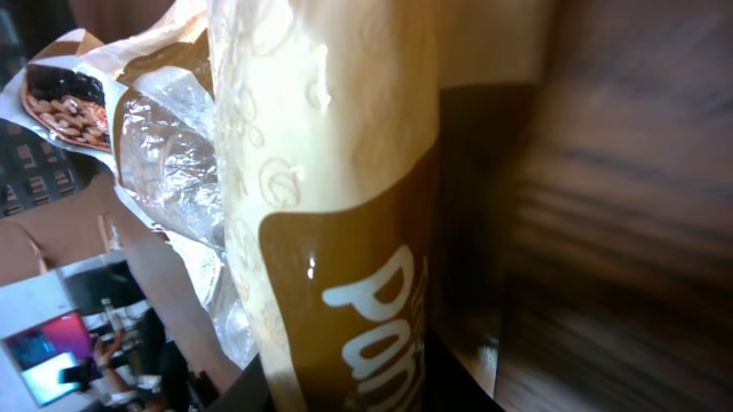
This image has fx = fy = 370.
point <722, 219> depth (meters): 0.051
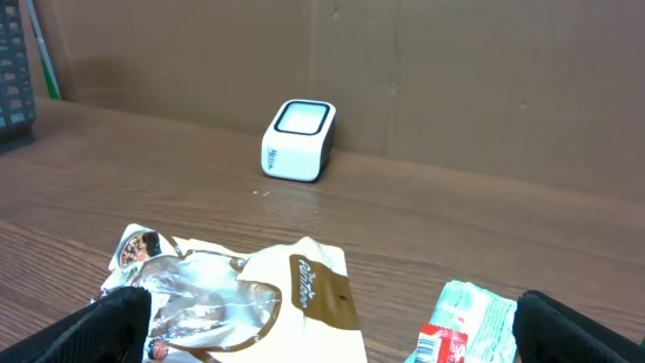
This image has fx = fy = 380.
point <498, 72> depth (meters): 0.536
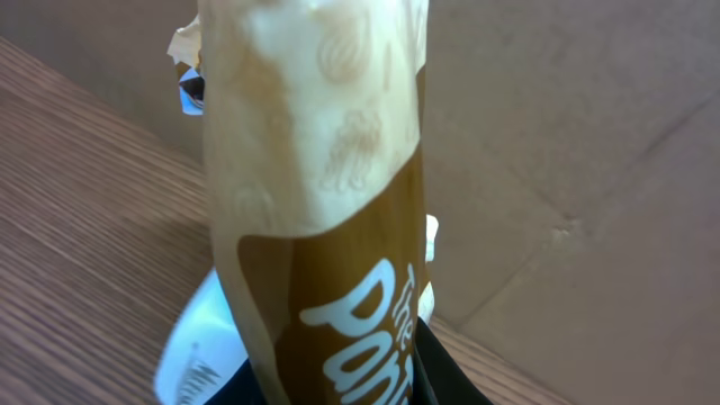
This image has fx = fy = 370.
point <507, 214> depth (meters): 0.250
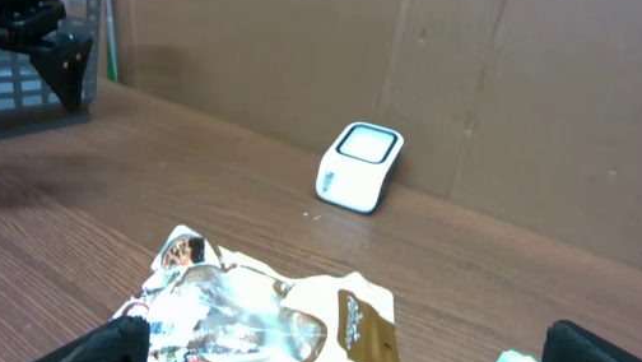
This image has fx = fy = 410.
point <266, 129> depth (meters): 0.820
